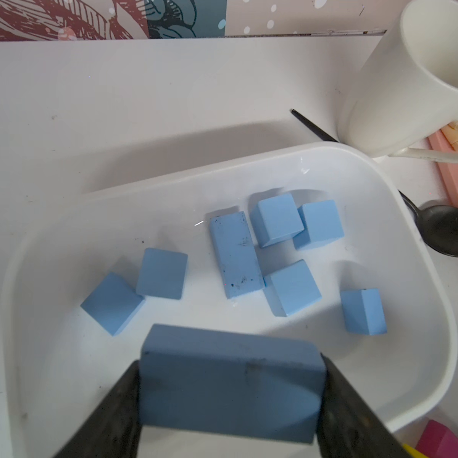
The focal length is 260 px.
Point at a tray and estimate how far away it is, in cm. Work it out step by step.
Position in the image: (65, 360)
Opposite edges: (2, 314), (439, 280)
Size in pixels = sqrt((439 - 2)^2 + (314 - 280)^2) = 438 px
True size: about 25.0 cm
Distance from the camera = focal length * true size / size in pixels = 260 * 25.0 / 438 = 14.8 cm
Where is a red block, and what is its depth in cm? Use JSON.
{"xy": [436, 433], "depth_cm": 19.2}
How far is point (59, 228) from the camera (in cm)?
14.7
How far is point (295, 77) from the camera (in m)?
0.28
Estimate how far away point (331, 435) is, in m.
0.08
